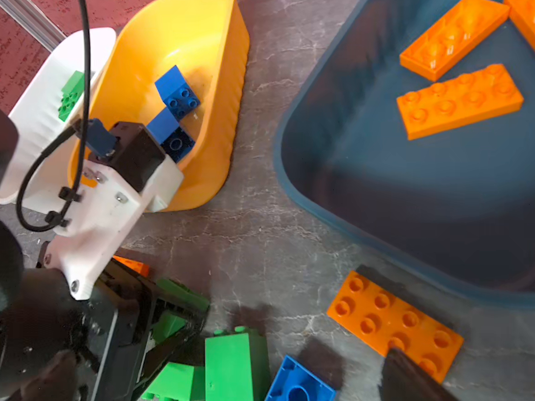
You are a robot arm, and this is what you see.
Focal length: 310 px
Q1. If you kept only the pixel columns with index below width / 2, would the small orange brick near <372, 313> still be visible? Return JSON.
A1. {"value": "no"}

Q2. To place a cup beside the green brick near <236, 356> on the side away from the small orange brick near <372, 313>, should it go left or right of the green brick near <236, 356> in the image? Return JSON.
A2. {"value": "left"}

